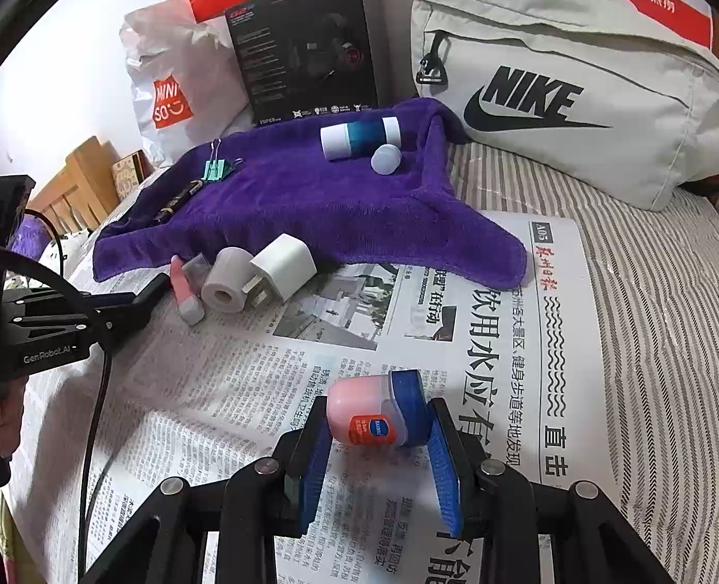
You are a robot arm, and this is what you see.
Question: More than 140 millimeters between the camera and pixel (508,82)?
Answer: Yes

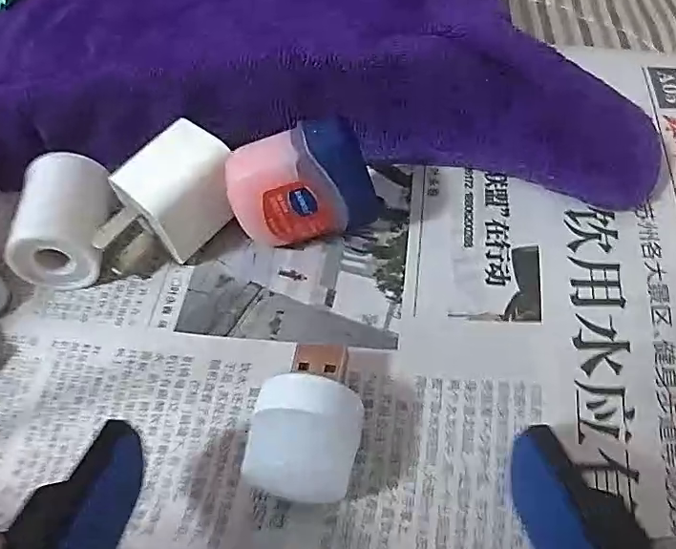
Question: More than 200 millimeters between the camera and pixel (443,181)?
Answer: No

